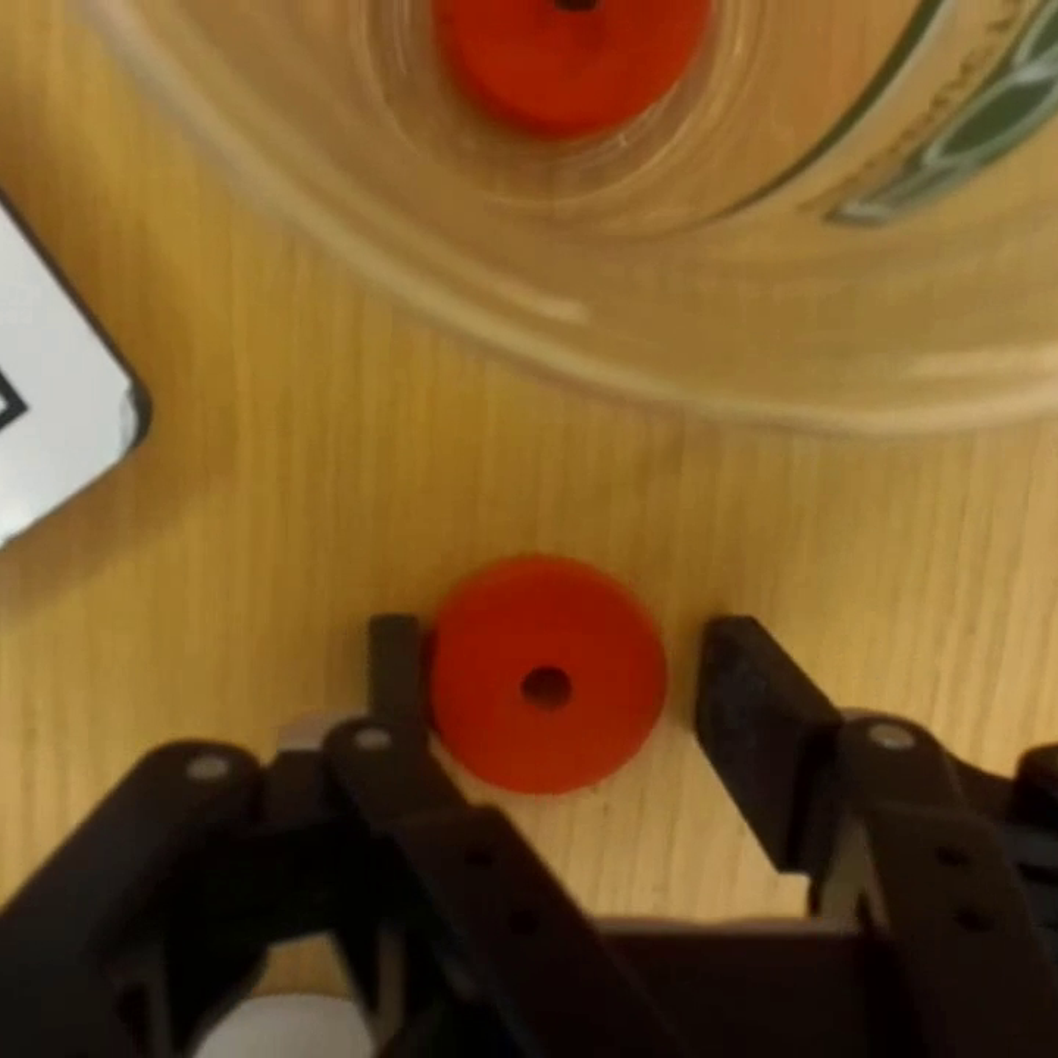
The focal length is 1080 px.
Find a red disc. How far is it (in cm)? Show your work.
Position in the image: (548, 623)
Edge pixels: (548, 554), (548, 794)
Apparent size = 794 - 554 = 240 px
True size ≈ 3.7 cm
Distance from the camera = focal length × true size / apparent size = 1080 × 3.7 / 240 = 16.6 cm
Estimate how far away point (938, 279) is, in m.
0.16
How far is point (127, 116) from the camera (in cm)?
15.3
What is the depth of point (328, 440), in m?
0.16
